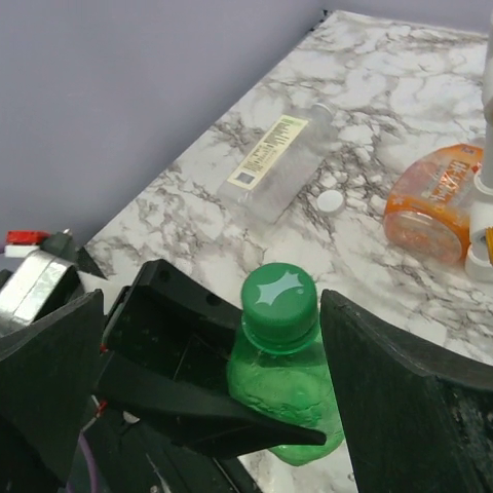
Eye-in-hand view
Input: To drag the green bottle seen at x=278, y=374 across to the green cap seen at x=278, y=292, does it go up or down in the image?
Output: Up.
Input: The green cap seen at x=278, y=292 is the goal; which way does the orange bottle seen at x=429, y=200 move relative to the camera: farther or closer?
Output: Closer.
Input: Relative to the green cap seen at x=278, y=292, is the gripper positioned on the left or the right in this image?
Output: Left.
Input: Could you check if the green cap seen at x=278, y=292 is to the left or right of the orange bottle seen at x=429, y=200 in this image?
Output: Left.
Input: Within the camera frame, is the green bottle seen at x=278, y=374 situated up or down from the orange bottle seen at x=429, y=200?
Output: Down.
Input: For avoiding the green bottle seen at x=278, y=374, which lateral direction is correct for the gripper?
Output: Left.
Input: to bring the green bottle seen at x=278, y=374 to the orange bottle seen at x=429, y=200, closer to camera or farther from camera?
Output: Farther.
